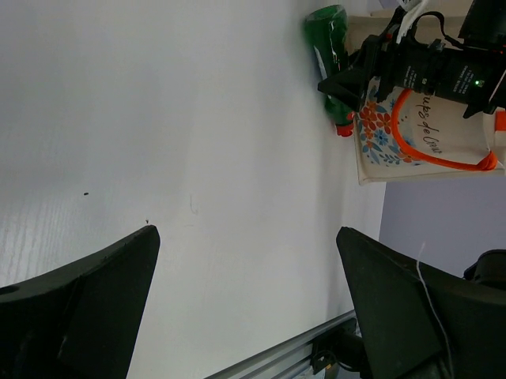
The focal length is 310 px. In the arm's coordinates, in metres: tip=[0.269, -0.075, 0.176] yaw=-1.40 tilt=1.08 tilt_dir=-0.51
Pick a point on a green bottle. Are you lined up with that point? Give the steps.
Green bottle: at (326, 27)
Where the gripper would land if lowered straight down: (99, 200)
Offset right in the picture ≈ 0.313 m
Offset up in the picture ≈ 0.229 m
Picture right, in the arm's axes = (cos(yaw), sin(yaw)) = (cos(-1.40), sin(-1.40)) = (0.170, -0.985)
Picture up, in the arm's axes = (-sin(yaw), cos(yaw)) = (0.985, 0.170)
Move = offset right × picture right + offset up × picture up = 0.313 × (0.170, -0.985) + 0.229 × (0.985, 0.170) = (0.279, -0.269) m
Target = tip + move = (0.269, -0.075) + (0.279, -0.269) = (0.548, -0.344) m
Length of the move = √(0.279² + (-0.269)²) = 0.388 m
Lined up (within 0.02 m)? 0.388 ≥ 0.02, so no
